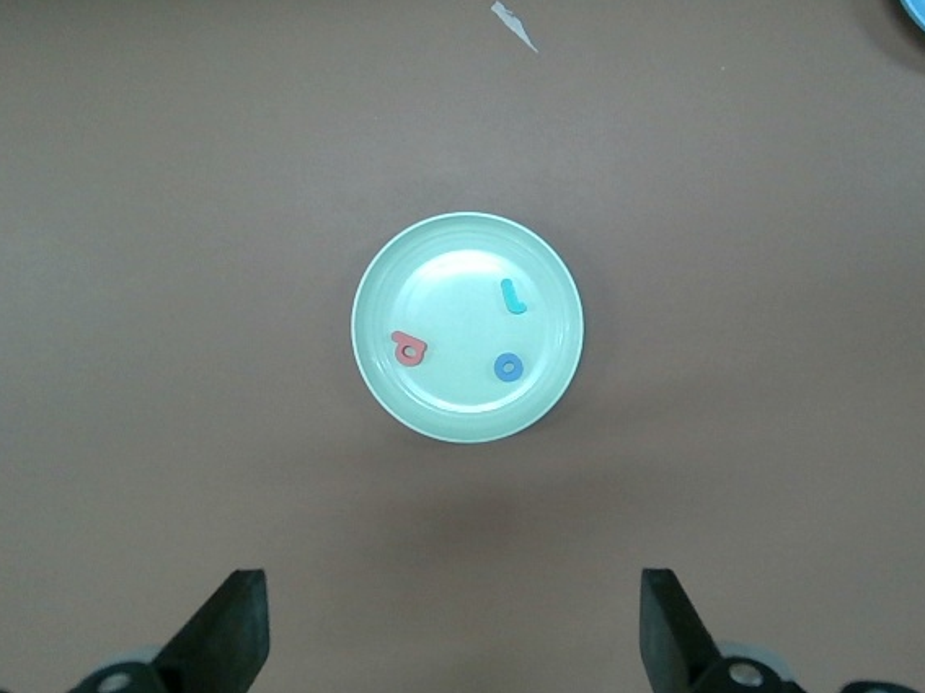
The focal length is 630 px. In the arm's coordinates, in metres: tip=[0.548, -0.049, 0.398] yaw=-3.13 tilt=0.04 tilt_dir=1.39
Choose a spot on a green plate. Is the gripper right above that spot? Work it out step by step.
Green plate: pixel (467, 305)
Where the gripper would land: (488, 358)
Offset right in the picture ≈ -0.017 m
Offset up in the picture ≈ 0.047 m
Picture right, in the arm's axes = (cos(yaw), sin(yaw)) = (cos(-3.13), sin(-3.13)) = (-1.000, -0.012)
Picture up, in the arm's axes = (-sin(yaw), cos(yaw)) = (0.012, -1.000)
Move = offset right · picture right + offset up · picture up = -0.017 · (-1.000, -0.012) + 0.047 · (0.012, -1.000) = (0.018, -0.047) m
New position = tip + move = (0.548, -0.049) + (0.018, -0.047) = (0.566, -0.096) m
Distance to move = √(0.018² + (-0.047)²) = 0.050 m
Lined up (within 0.02 m)? 0.050 ≥ 0.02, so no
